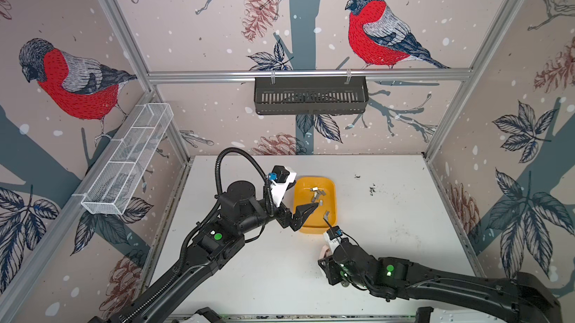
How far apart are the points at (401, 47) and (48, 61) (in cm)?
101.9
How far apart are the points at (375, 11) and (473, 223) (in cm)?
83.3
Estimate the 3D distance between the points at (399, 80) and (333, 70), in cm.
26.6
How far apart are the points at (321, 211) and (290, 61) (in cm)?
58.6
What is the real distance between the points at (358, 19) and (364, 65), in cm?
16.3
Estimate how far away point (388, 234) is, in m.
0.97
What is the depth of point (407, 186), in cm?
111.3
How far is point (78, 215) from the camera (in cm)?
62.5
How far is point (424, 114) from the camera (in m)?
1.09
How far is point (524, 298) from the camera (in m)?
0.48
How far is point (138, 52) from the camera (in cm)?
87.4
